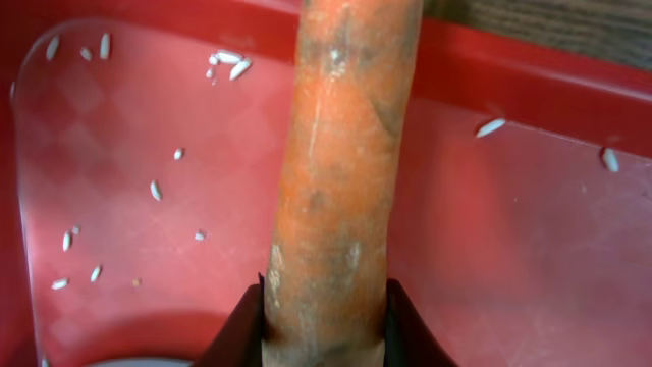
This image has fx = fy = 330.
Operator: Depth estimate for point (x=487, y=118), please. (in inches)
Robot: Approximately 3.3 inches.
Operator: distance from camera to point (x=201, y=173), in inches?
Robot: Close to 3.9 inches.
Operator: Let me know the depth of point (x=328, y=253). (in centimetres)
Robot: The camera is 6.7 centimetres from point (x=328, y=253).
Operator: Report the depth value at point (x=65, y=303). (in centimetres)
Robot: I'd estimate 12.5 centimetres.
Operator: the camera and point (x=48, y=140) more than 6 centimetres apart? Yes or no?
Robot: Yes
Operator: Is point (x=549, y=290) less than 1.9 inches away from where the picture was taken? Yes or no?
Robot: No
